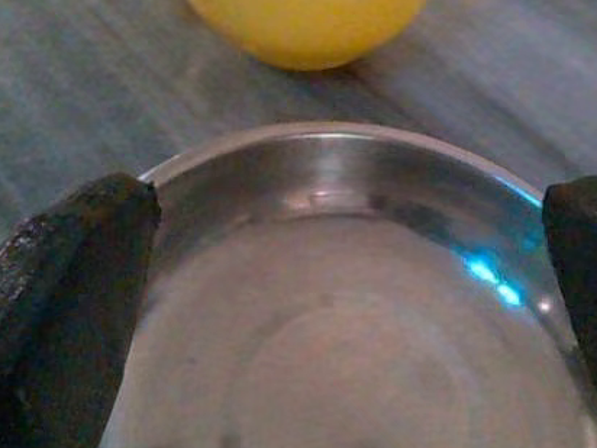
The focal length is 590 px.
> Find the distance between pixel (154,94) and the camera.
218 millimeters
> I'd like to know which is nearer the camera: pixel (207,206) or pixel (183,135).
pixel (207,206)
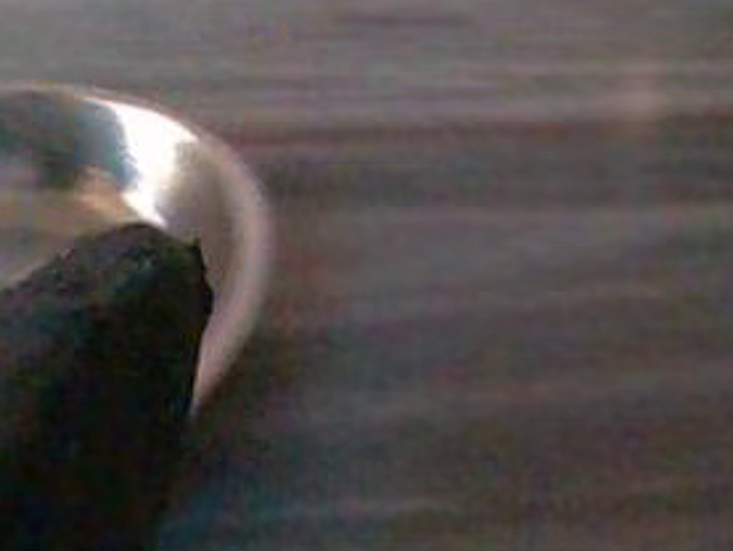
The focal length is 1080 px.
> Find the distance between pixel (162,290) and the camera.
92 millimeters
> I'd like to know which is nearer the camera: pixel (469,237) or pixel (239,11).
pixel (469,237)
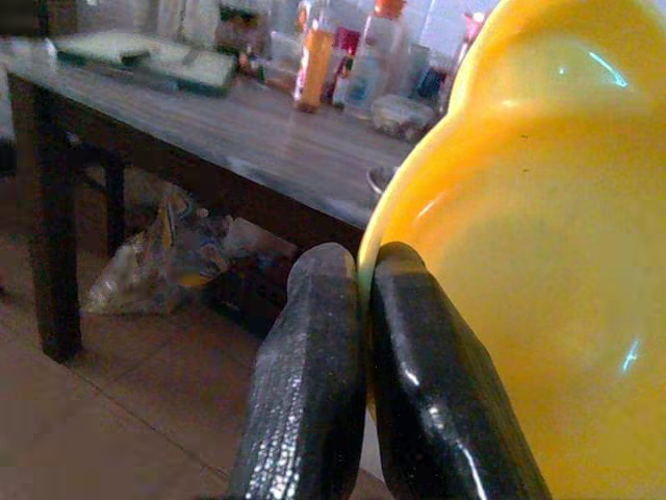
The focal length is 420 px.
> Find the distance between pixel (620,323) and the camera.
135 millimeters
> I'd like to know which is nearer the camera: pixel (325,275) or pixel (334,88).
pixel (325,275)
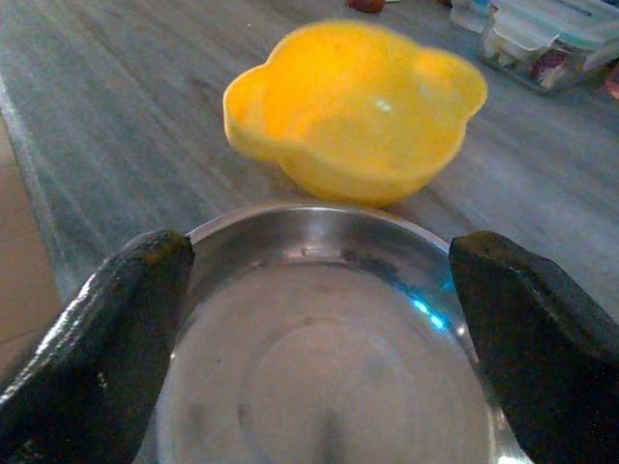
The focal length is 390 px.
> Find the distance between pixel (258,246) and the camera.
166 millimeters
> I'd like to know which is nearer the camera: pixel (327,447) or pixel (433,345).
pixel (327,447)
